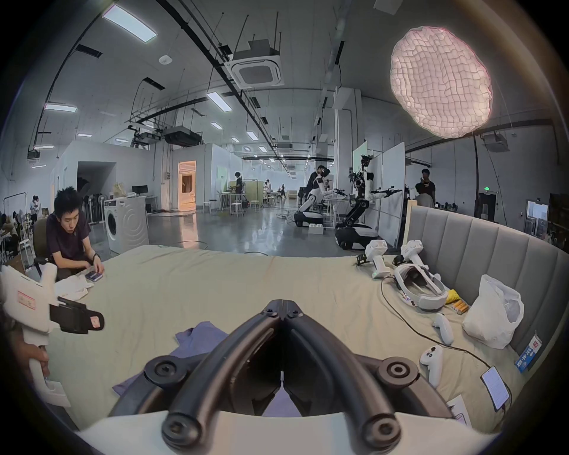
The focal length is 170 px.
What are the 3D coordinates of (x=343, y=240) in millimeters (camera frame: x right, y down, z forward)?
(922, 198, 2520)

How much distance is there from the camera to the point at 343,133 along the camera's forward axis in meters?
5.144

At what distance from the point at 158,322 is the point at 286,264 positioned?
0.668 meters

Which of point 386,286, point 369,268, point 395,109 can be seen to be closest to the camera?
point 386,286

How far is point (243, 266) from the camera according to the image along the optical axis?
847 millimetres

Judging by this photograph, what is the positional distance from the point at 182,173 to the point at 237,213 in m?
3.907

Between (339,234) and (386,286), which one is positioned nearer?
(386,286)

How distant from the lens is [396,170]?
7.585ft

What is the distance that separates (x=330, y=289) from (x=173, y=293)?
63.9 cm

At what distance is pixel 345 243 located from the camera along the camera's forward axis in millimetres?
2512

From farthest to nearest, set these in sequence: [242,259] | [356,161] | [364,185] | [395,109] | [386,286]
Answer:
[395,109], [356,161], [364,185], [242,259], [386,286]

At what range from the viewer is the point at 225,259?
36.41 inches

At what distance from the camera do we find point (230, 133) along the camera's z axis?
6.590 meters

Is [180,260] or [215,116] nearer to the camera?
[180,260]

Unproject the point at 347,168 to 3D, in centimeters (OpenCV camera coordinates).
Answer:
(217.4, -203.9, 536.6)

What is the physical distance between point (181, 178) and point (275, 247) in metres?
6.464

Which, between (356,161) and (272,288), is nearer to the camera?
(272,288)

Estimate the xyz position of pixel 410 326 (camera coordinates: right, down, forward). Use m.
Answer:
(0.405, 0.320, 0.379)

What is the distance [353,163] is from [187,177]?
6.806m

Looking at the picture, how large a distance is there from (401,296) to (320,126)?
7330 millimetres

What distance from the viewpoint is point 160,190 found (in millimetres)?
5787

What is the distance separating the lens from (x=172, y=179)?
6.351 m

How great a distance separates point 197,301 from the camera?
0.519 meters
